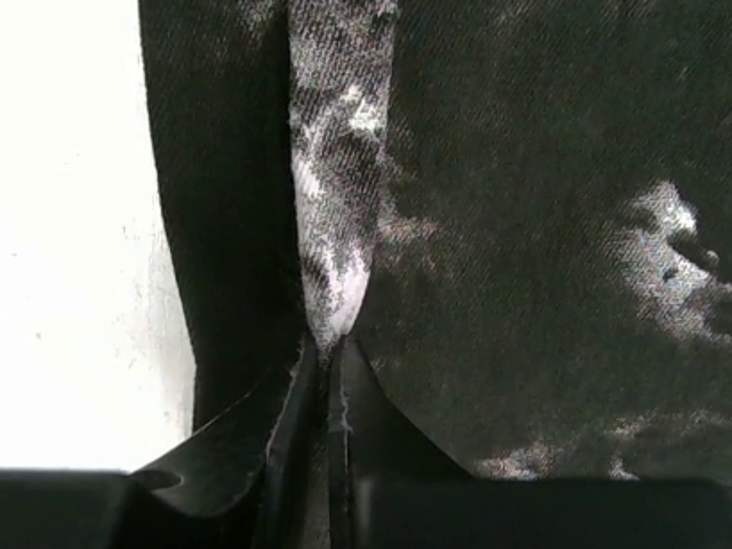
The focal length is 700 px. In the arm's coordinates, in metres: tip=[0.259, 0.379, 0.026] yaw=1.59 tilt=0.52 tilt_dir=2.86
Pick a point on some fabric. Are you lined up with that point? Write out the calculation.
Fabric: pixel (582, 88)
Where the gripper would land: (324, 347)
Offset right in the image ≈ 0.047 m
Offset up in the image ≈ 0.055 m
Image right, in the arm's axes = (cos(yaw), sin(yaw)) = (cos(1.59), sin(1.59)) = (-0.019, 1.000)
Image up, in the arm's axes = (-sin(yaw), cos(yaw)) = (-1.000, -0.019)
Move = offset right × image right + offset up × image up = 0.047 × (-0.019, 1.000) + 0.055 × (-1.000, -0.019) = (-0.056, 0.046) m
New position = tip + move = (0.259, 0.379) + (-0.056, 0.046) = (0.203, 0.425) m
Length of the move = √((-0.056)² + 0.046²) = 0.072 m
Lined up (within 0.02 m)? 0.072 ≥ 0.02, so no
